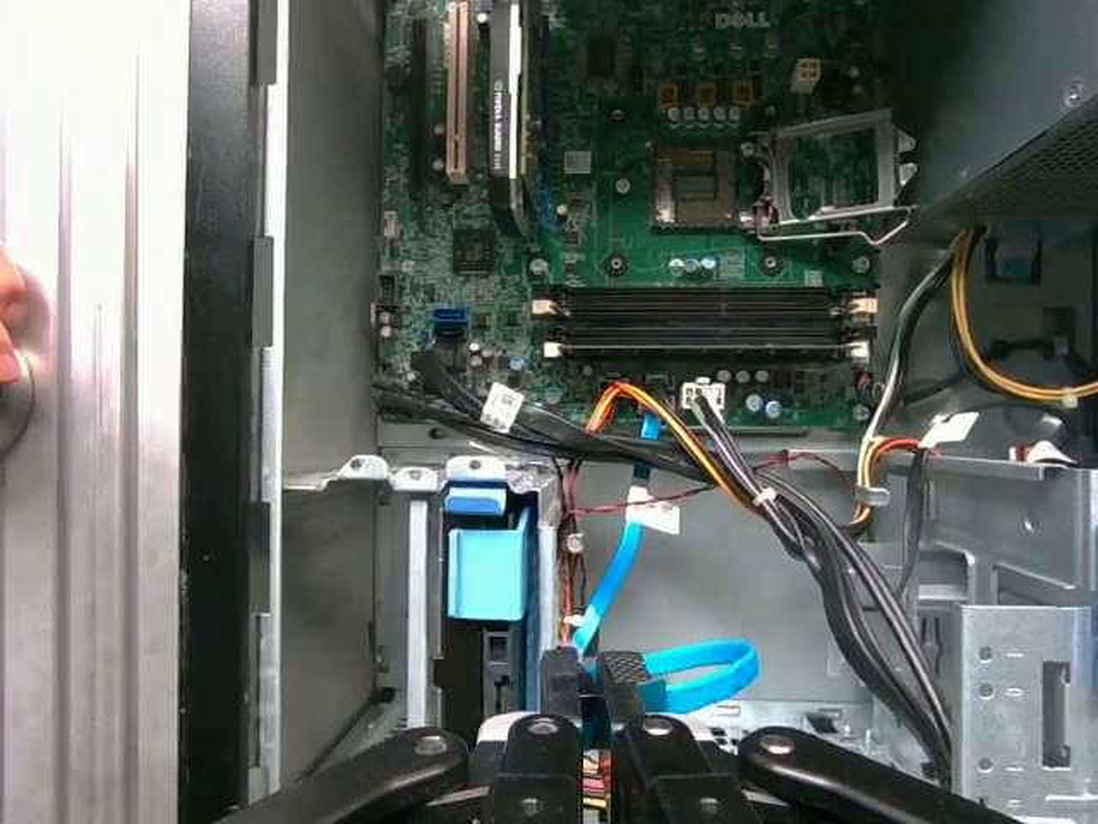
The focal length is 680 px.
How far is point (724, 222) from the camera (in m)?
0.332
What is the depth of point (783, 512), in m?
0.276
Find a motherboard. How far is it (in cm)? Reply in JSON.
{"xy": [642, 189], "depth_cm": 33.8}
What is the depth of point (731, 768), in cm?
11.2
